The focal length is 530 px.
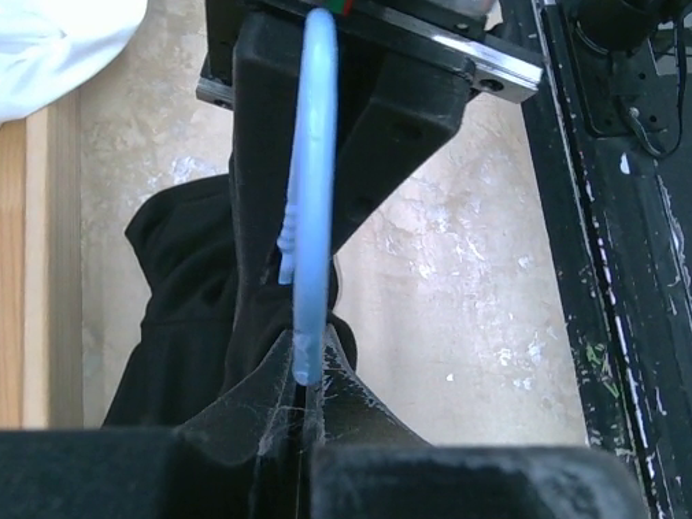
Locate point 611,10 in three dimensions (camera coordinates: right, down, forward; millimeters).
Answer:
(210, -197, 415)

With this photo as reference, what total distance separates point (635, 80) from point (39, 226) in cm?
47.8

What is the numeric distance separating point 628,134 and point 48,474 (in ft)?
1.640

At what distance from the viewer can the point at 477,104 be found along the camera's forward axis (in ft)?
1.468

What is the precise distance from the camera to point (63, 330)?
1.161 feet

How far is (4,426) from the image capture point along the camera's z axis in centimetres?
36.0

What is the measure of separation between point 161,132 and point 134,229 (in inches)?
3.32

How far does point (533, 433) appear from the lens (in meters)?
0.395

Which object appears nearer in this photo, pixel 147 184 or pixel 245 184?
pixel 245 184

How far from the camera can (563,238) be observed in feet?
1.442

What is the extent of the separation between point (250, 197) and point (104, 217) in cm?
29.9

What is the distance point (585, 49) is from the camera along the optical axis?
1.491ft

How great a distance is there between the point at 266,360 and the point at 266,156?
0.052 metres

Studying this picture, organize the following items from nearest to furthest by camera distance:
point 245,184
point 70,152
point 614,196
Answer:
point 245,184, point 70,152, point 614,196

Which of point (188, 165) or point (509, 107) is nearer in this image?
point (188, 165)

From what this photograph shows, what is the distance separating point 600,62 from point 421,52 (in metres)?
0.416

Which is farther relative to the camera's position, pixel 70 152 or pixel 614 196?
pixel 614 196

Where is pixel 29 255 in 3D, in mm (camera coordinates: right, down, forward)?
(-204, -3, 339)

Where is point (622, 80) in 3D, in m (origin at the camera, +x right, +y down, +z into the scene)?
(0.236, -0.153, 0.449)

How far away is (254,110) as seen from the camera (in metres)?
0.121

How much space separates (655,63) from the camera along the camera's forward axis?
456 mm

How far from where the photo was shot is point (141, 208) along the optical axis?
0.395 m

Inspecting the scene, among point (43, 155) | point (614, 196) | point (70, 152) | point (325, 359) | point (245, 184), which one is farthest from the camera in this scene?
point (614, 196)
